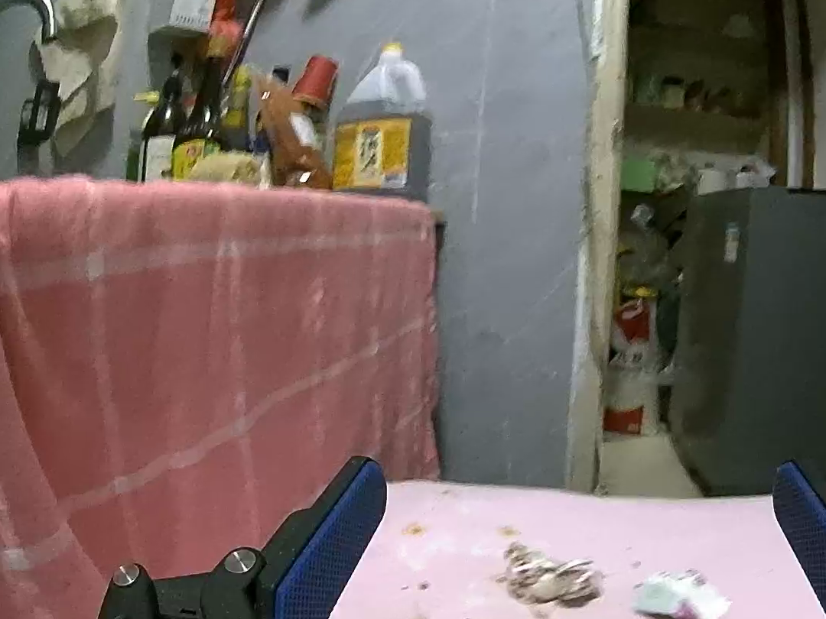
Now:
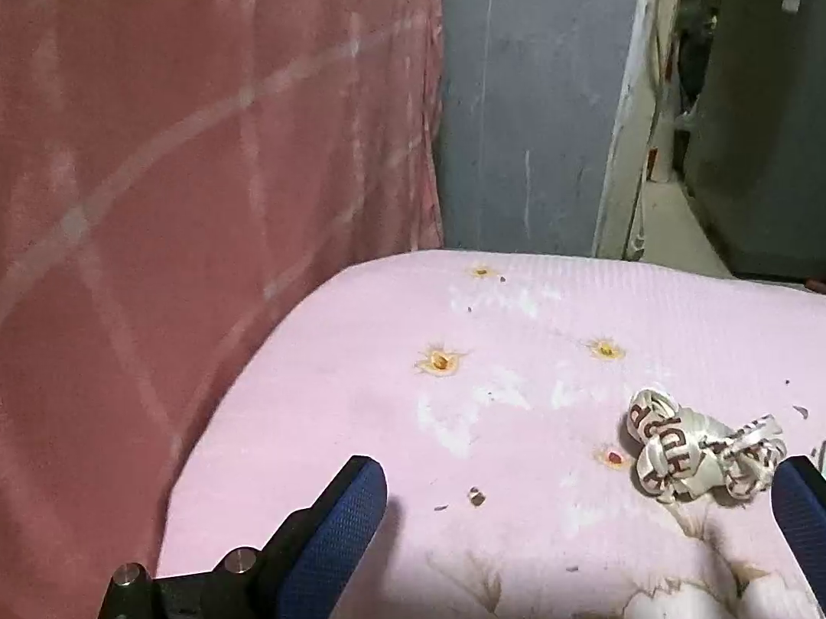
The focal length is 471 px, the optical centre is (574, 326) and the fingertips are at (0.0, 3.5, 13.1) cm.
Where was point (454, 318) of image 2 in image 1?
[424, 511]
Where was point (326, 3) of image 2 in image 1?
[358, 322]
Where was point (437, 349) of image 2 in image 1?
[413, 525]
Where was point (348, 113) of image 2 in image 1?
[371, 390]
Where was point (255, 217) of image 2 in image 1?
[316, 449]
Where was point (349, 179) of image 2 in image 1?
[372, 433]
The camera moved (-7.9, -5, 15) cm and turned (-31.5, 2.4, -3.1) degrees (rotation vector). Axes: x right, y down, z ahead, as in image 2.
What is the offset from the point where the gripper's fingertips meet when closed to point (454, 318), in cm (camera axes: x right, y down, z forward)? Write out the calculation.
In image 1: (424, 511)
Lens distortion: too large to triangulate
Depth ≈ 18.9 cm
Right of the camera = (x − centre x) × depth / focal length = (454 − 574) × 18.9 / 471 = -4.8 cm
Down from the camera = (y − centre y) × depth / focal length = (318 − 326) × 18.9 / 471 = -0.3 cm
From the fingertips = (right, down, depth) − fingertips = (-4.8, -0.3, 18.9) − (0.0, 3.5, 13.1) = (-4.8, -3.8, 5.8) cm
If I closed now, would that point be between the fingertips? no
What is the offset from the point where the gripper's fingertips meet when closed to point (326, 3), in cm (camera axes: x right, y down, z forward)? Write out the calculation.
In image 1: (358, 322)
Lens distortion: too large to triangulate
Depth ≈ 17.7 cm
Right of the camera ≈ -13.0 cm
Down from the camera ≈ -16.9 cm
From the fingertips = (right, down, depth) − fingertips = (-13.0, -16.9, 17.7) − (0.0, 3.5, 13.1) = (-13.0, -20.4, 4.6) cm
If I closed now, would that point be between the fingertips? no
